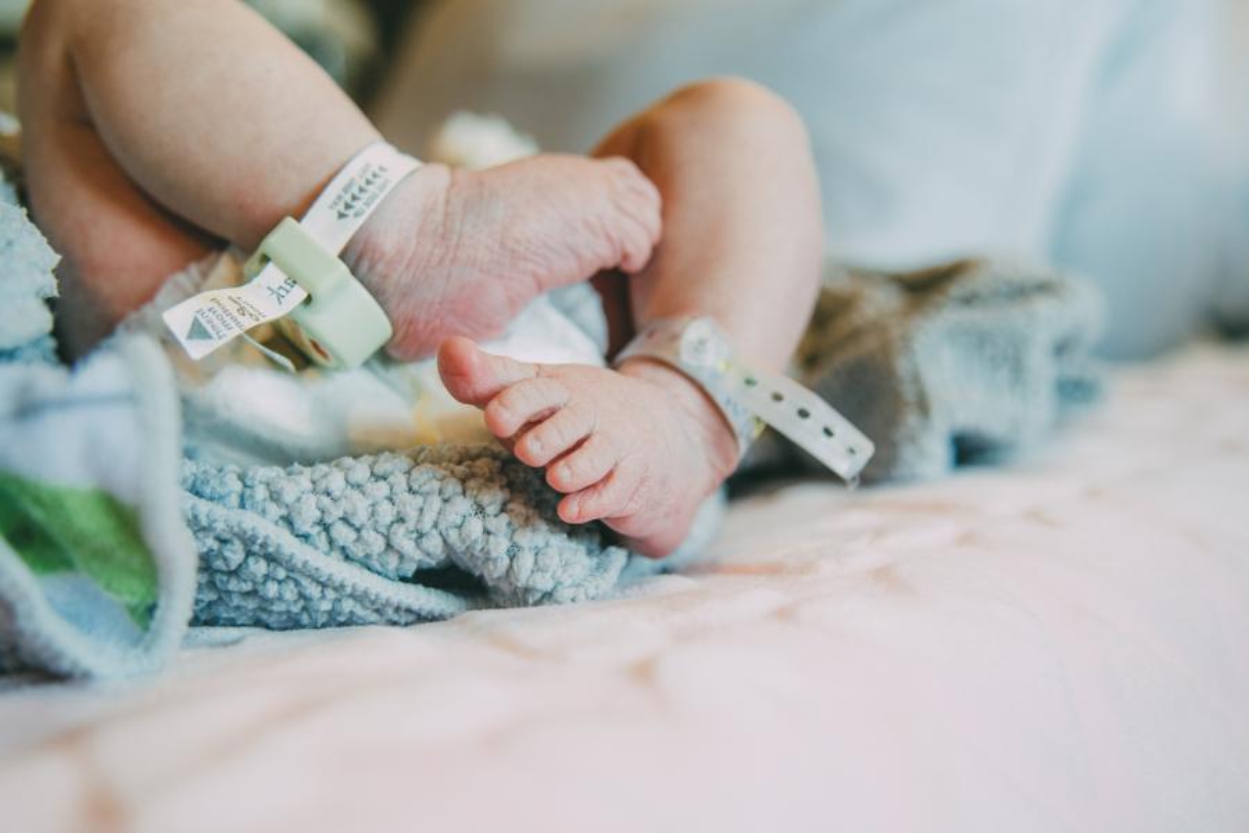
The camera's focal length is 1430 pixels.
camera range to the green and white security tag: 29.0cm
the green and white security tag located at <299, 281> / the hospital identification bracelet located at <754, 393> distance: 10.1cm
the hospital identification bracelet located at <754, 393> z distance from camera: 31.9cm
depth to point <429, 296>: 30.6cm
